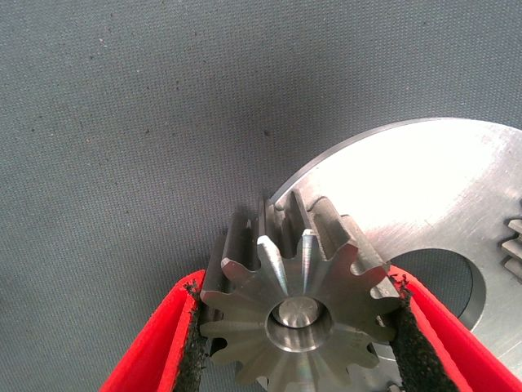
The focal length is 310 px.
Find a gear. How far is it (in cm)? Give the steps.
Pixel: (299, 306)
Edges: (201, 292), (396, 292)
Size in pixels = 396 - 201 = 195 px
True size ≈ 4.7 cm
Distance = focal length × true size / size in pixels = 310 × 4.7 / 195 = 7.5 cm
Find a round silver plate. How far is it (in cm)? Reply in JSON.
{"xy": [430, 183], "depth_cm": 9.8}
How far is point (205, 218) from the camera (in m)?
0.108
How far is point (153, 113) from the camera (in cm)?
9.5
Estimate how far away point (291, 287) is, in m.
0.073
